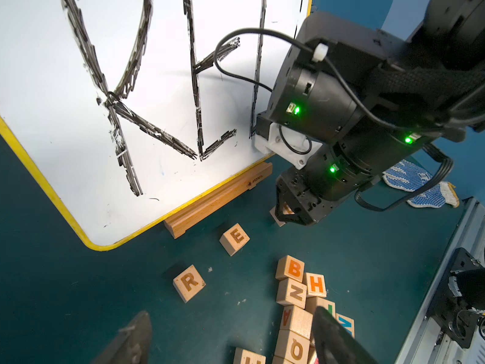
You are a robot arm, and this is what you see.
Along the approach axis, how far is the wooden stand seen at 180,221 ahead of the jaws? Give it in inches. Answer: 5.8 inches
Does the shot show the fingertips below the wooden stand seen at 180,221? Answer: Yes
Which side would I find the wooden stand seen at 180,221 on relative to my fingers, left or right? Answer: Left
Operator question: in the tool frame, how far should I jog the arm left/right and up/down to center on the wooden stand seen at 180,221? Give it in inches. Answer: Left 2.4 inches, down 2.2 inches
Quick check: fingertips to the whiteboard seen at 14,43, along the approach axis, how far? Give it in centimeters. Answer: 8.4 centimeters
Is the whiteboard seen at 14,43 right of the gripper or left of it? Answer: Left
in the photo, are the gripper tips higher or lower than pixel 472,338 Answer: Higher
